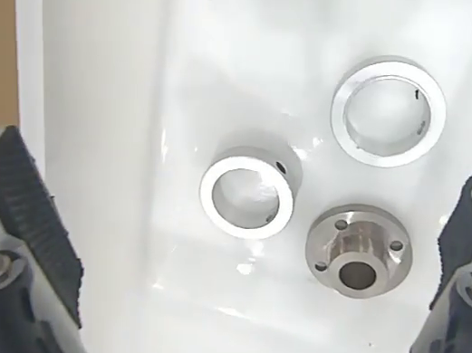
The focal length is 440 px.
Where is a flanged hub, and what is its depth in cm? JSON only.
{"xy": [354, 252], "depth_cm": 21.0}
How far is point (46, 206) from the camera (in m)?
0.101
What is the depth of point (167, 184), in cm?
24.8
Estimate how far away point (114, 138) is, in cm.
24.5
